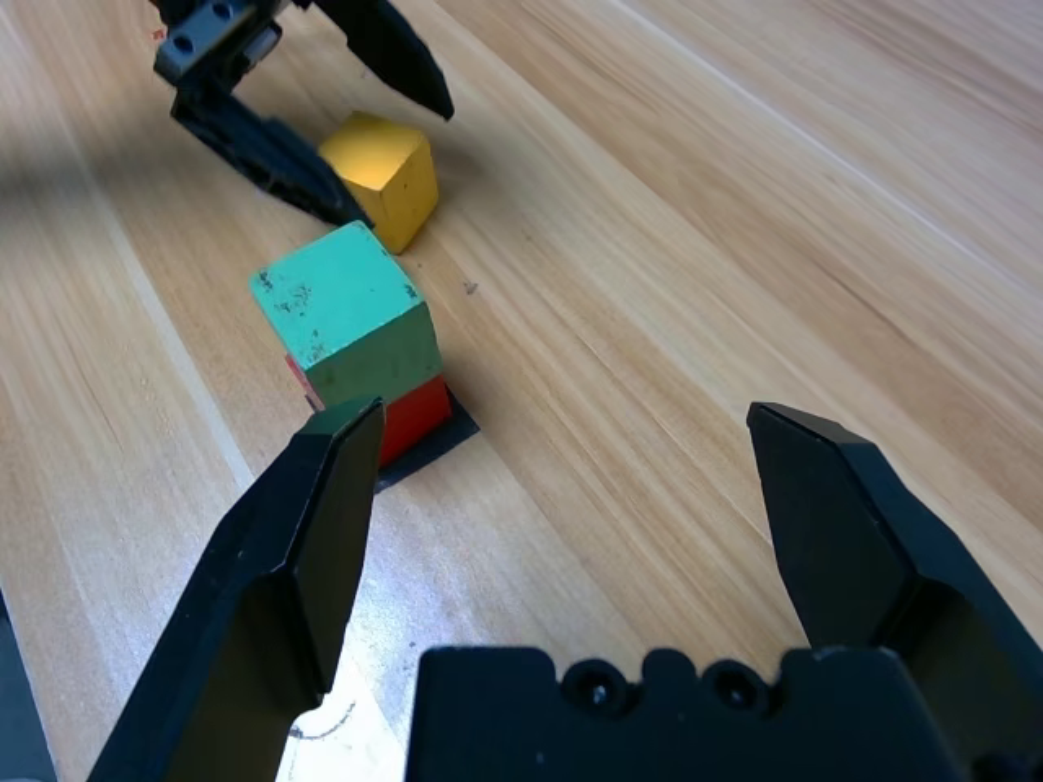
To sit at the horizontal centre of the frame, the green block near (346, 310) should move right.
Considering only the image's vertical axis, the way the yellow cube near (382, 155) lies from the green block near (346, 310) is up.
